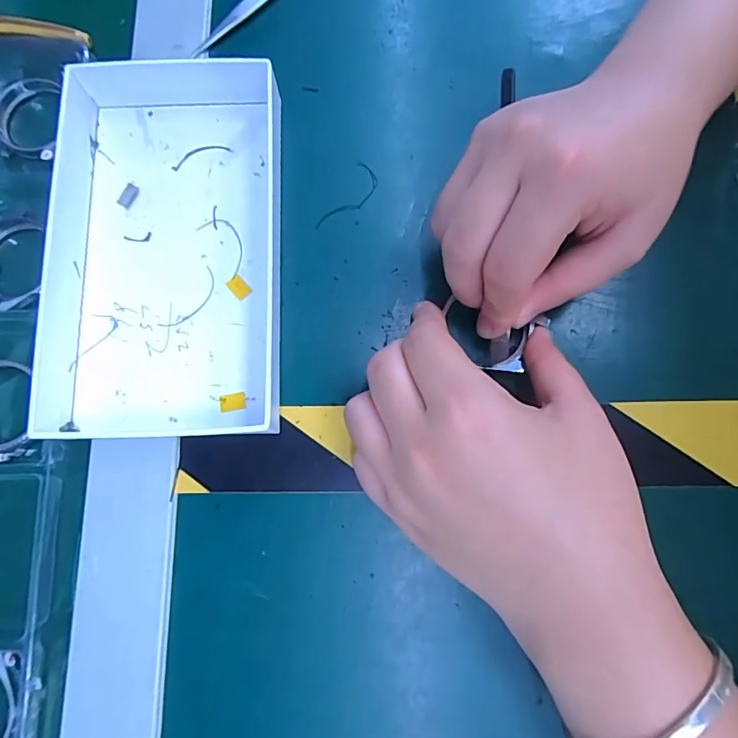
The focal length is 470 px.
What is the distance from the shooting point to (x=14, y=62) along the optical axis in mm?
249

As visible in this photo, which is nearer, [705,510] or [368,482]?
[368,482]

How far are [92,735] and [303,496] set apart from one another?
0.535 ft

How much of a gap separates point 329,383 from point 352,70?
0.562ft

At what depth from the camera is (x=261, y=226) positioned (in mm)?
232

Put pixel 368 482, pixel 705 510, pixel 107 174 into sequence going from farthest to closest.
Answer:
1. pixel 107 174
2. pixel 705 510
3. pixel 368 482

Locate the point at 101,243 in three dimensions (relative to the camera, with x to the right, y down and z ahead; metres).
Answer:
(-0.131, -0.062, 0.230)

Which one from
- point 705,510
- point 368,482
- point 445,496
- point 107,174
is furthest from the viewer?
point 107,174

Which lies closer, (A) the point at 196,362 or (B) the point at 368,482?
(B) the point at 368,482

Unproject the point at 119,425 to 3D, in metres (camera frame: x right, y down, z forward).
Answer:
(-0.113, 0.026, 0.213)

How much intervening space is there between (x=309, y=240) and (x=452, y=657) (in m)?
0.200

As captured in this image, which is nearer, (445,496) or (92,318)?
(445,496)

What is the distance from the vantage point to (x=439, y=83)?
25.1cm

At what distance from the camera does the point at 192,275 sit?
22.8 cm

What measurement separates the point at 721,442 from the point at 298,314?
8.11 inches

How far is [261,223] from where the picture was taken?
0.233 metres

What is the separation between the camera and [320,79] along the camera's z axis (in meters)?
0.251

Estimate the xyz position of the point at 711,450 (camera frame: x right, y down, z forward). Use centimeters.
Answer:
(15.7, 3.7, 21.6)

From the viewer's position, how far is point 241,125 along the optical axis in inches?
9.51

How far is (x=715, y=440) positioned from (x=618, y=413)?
0.149 feet

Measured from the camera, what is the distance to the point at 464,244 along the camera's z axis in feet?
0.597

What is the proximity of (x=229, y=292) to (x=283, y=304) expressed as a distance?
26mm

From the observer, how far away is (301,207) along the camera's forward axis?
237 mm
